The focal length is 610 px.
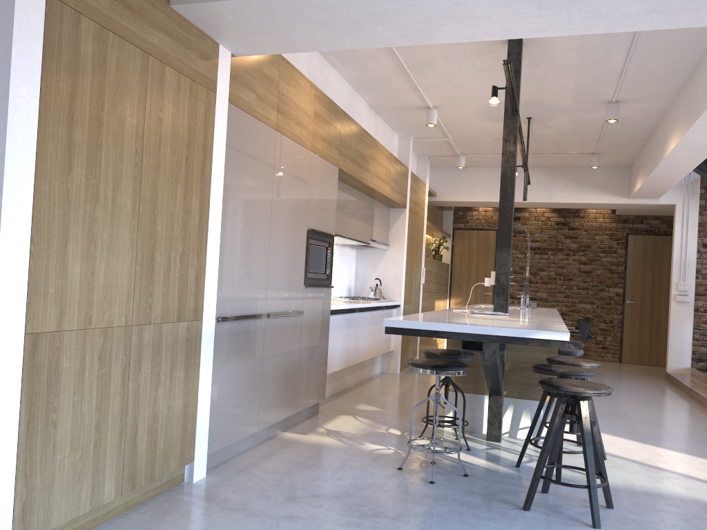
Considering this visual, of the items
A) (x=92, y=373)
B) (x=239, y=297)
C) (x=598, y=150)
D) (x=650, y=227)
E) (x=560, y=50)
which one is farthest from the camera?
(x=650, y=227)

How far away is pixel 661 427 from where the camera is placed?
5130mm

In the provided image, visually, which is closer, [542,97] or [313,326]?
[313,326]

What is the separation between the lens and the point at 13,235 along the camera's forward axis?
2.00 meters

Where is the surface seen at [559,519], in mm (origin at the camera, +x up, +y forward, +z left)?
(-1164, 2907, -979)

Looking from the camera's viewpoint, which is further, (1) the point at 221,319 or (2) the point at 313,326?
(2) the point at 313,326

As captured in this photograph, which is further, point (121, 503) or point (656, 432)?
point (656, 432)

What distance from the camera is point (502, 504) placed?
10.0 feet

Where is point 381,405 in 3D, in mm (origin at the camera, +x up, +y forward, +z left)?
(-1153, 5384, -246)

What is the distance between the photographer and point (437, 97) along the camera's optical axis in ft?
19.1

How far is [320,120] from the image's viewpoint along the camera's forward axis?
14.9 ft

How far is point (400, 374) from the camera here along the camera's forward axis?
7.32 metres

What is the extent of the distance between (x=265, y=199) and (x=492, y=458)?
2168mm

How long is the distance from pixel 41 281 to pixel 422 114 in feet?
16.3

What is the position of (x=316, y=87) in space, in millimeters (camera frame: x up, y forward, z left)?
(1355, 4431, 267)

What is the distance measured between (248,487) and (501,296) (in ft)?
7.23

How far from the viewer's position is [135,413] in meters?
2.65

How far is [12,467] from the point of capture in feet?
6.69

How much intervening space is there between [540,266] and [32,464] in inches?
368

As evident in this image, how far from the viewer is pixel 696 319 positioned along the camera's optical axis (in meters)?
8.09

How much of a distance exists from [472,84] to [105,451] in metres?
4.29

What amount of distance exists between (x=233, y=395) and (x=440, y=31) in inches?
87.0

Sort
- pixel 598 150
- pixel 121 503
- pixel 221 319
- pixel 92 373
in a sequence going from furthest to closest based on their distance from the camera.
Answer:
pixel 598 150 > pixel 221 319 > pixel 121 503 > pixel 92 373
